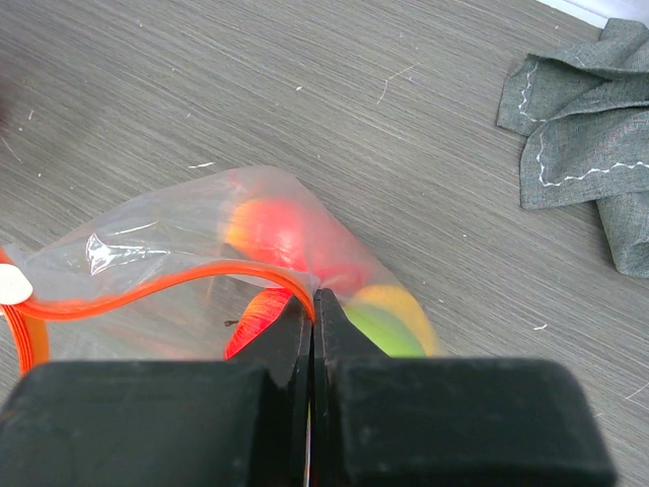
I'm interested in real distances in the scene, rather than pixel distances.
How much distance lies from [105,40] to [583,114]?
478 mm

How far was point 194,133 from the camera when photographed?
1.275ft

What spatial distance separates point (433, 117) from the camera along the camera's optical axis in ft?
1.269

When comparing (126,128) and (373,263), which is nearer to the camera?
(373,263)

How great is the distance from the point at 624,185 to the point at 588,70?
110 millimetres

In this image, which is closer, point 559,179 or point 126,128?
point 559,179

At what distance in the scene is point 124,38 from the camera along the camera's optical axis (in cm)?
41.3

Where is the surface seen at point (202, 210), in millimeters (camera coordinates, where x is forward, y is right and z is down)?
(363, -106, -34)

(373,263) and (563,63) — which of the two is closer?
(373,263)

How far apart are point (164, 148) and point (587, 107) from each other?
1.280 feet

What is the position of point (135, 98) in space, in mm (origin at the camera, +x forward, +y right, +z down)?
(398, -185, -150)

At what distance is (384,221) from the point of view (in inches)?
14.42

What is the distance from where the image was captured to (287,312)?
11.5cm

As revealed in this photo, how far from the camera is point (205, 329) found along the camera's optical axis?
1.147 ft

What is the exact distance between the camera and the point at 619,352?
338 mm

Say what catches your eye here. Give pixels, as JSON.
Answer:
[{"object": "clear bag", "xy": [152, 238]}]

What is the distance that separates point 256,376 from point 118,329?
0.362 metres

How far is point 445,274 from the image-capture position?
0.355 metres
